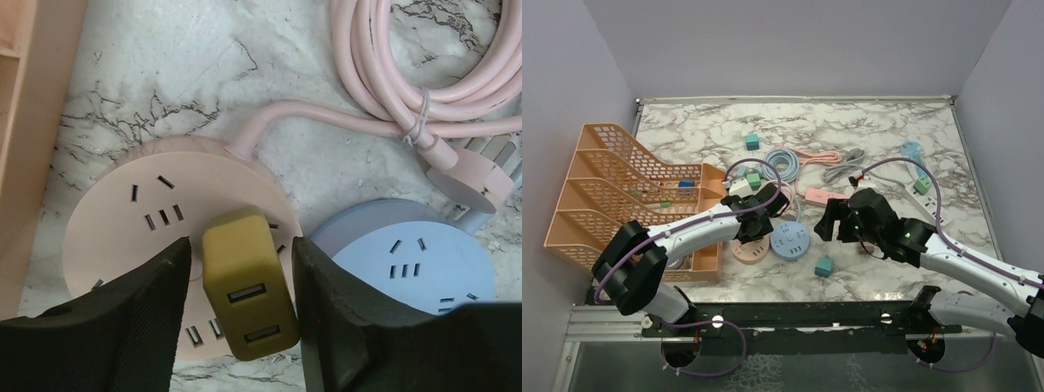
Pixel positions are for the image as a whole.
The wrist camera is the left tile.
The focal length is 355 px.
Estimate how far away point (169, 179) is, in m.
0.144
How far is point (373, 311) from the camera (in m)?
0.072
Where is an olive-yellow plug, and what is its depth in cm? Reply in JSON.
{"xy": [248, 281], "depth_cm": 11.9}
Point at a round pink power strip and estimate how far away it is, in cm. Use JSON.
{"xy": [125, 225], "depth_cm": 14.8}
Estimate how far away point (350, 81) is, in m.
0.158
